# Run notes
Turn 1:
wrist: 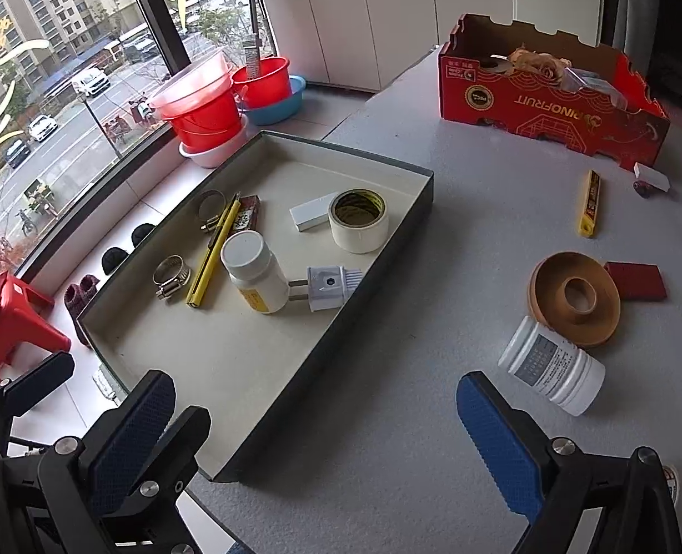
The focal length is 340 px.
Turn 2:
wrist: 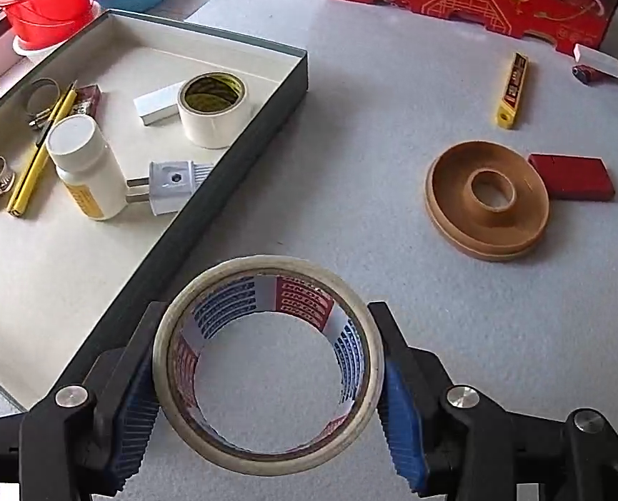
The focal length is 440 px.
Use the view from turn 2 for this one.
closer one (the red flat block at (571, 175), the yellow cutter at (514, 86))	The red flat block
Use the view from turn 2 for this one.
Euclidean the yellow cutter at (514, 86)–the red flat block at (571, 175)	0.096 m
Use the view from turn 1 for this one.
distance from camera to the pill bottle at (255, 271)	0.216 m
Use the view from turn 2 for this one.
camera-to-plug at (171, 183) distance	0.249 m
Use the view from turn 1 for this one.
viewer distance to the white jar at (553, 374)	0.170 m
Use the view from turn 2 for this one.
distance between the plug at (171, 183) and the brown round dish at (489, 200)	0.196 m
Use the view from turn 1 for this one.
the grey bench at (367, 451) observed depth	0.198 m
